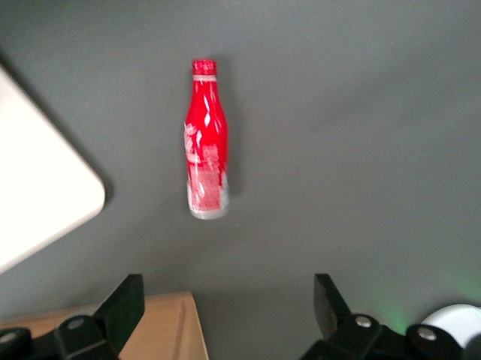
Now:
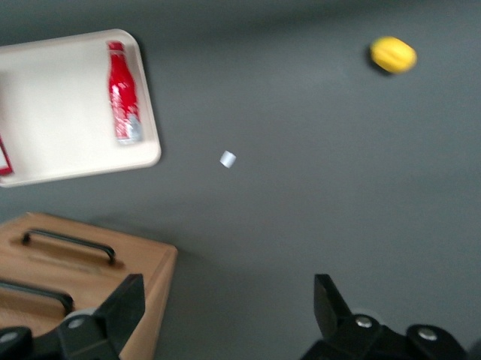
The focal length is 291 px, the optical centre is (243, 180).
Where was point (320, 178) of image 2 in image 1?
[363, 125]
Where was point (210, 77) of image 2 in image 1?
[118, 34]
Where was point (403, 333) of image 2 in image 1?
on the gripper
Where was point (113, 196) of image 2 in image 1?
[74, 274]
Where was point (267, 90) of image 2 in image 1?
[223, 13]
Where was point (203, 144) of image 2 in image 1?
[161, 149]
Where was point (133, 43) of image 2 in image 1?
out of view
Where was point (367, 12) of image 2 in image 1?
out of view
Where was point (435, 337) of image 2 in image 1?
on the gripper
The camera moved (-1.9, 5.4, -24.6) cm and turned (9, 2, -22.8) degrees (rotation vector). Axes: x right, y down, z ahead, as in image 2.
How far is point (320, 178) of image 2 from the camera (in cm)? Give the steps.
In image 1: (363, 125)
Lens distortion: small
Without the rotation = (363, 125) rotated by (-9, -2, 22.8) degrees = (354, 218)
Shift in y = 218 - 178 = 40 px
Pixels from centre = 218 - 180 = 38 px
Depth = (focal length * move down - pixels from centre * move ahead) / shift = (291 * 5.4 - 38 * (-24.6)) / 40 = (1571.4 - (-934.8)) / 40 = 2506.2 / 40 = 62.7 cm
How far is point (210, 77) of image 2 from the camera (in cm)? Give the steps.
In image 1: (118, 34)
Lens distortion: small
Without the rotation = (118, 34) rotated by (-9, -2, 22.8) degrees = (170, 50)
Shift in x = 170 - 210 = -40 px
Pixels from centre = 170 - 243 = -73 px
Depth = (focal length * move right - pixels from centre * move ahead) / shift = (291 * (-1.9) - (-73) * (-24.6)) / (-40) = (-552.9 - 1795.8) / (-40) = -2348.7 / (-40) = 58.7 cm
